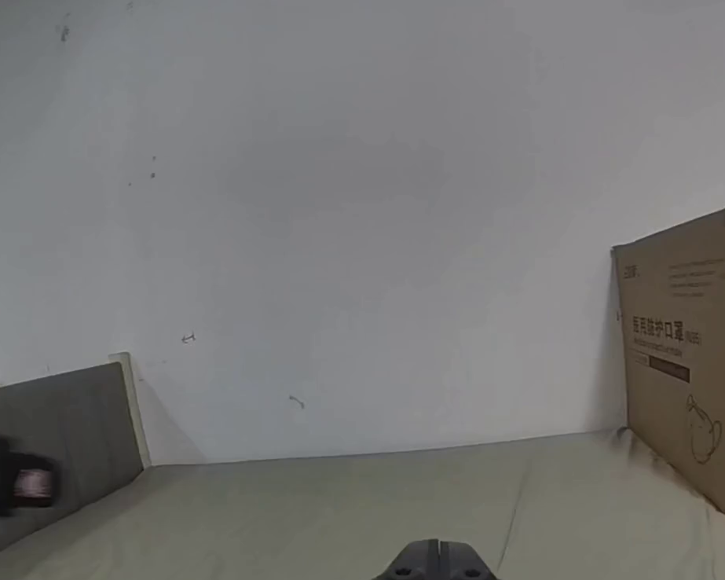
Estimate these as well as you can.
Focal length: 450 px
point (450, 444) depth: 45.3 inches
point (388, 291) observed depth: 47.1 inches
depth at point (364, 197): 48.0 inches
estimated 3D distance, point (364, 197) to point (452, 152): 10.6 inches
